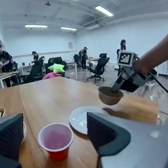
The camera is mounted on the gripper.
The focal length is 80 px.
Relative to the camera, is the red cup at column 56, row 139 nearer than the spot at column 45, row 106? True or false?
true
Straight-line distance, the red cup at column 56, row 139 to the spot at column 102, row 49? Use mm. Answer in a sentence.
The straight-line distance between the red cup at column 56, row 139 and the spot at column 102, row 49 is 5917 millimeters.
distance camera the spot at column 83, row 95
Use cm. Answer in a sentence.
The distance between the lens and the spot at column 83, row 95 is 51.6 centimeters.
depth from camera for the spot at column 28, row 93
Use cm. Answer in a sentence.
Looking through the camera, the spot at column 28, row 93 is about 51.7 centimeters away.
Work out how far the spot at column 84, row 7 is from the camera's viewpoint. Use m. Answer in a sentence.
In this image, the depth of the spot at column 84, row 7 is roughly 3.108 meters.
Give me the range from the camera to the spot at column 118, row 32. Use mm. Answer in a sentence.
The spot at column 118, row 32 is at a depth of 4449 millimeters.
